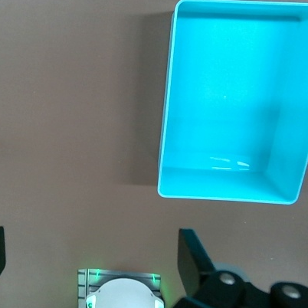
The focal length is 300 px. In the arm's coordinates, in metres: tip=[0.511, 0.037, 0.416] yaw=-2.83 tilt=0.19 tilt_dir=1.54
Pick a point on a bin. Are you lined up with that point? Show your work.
Bin: pixel (181, 96)
Spot straight below the gripper: (119, 95)
Gap right in the picture ~ 0.116 m
Gap up in the picture ~ -0.001 m
Picture right, in the arm's axes = (cos(yaw), sin(yaw)) = (cos(-2.83), sin(-2.83)) = (-0.952, -0.307)
Picture up, in the arm's axes = (-sin(yaw), cos(yaw)) = (0.307, -0.952)
Move = gap right * picture right + gap up * picture up = 0.116 * (-0.952, -0.307) + (-0.001) * (0.307, -0.952) = (-0.111, -0.035) m
Target = tip + move = (0.511, 0.037) + (-0.111, -0.035) = (0.400, 0.002) m
Length of the move = sqrt((-0.111)**2 + (-0.035)**2) = 0.116 m
Lined up (within 0.02 m)? 0.116 >= 0.02, so no
